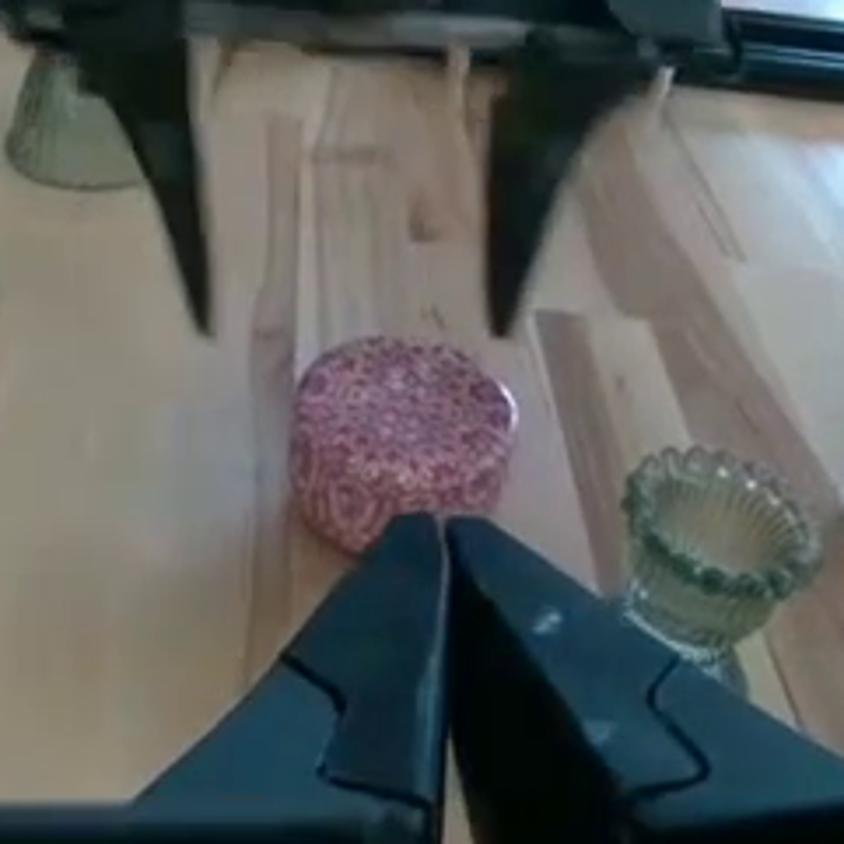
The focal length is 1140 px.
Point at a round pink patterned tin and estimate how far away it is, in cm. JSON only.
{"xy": [404, 436], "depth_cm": 30.5}
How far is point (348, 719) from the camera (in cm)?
6.5
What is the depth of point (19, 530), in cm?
30.7
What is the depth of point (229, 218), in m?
0.443
